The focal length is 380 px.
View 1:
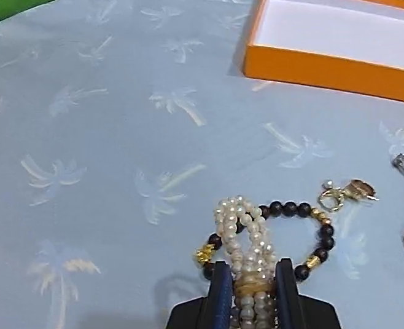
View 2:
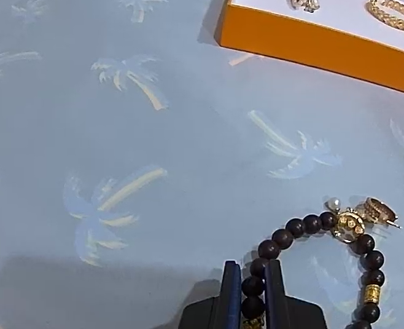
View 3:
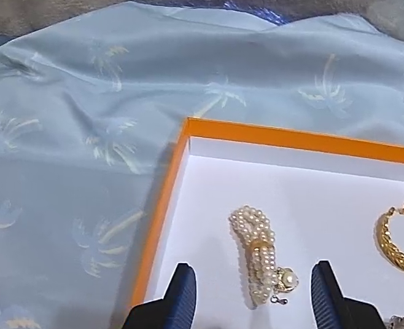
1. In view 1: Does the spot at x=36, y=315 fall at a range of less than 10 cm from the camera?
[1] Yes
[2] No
2
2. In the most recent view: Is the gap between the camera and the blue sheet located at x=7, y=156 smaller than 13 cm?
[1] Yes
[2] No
2
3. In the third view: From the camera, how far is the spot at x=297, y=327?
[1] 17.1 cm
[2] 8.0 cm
1
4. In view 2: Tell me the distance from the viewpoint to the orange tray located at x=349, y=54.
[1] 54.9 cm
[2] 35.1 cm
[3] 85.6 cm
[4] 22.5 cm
4
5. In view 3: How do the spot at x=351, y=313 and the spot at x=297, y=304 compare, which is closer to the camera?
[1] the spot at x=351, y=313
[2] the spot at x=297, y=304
1
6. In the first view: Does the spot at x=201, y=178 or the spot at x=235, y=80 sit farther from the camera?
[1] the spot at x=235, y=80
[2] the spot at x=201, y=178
1
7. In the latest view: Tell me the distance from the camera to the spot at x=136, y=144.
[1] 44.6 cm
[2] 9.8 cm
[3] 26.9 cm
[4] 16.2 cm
3
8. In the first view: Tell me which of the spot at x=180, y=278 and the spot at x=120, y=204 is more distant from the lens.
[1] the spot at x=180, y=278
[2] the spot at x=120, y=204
2
